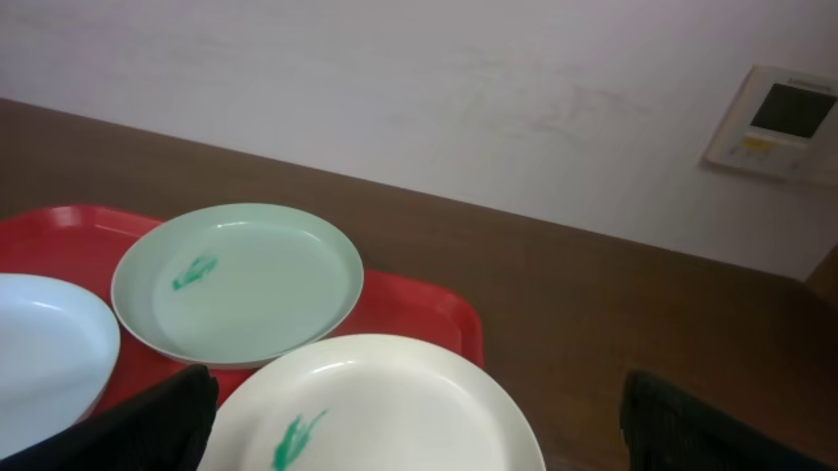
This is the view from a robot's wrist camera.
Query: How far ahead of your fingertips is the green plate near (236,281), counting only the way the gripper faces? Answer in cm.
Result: 24.1 cm
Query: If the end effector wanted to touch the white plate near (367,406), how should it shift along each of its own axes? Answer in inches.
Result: left by 1.3 in, down by 5.8 in and forward by 5.3 in
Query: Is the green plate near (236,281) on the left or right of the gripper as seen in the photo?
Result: left
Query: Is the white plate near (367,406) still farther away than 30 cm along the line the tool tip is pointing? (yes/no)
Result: no
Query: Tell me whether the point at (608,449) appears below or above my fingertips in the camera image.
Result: below
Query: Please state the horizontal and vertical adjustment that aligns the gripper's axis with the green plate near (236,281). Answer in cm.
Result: left by 15.5 cm and down by 11.7 cm
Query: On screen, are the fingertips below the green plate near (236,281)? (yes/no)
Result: yes
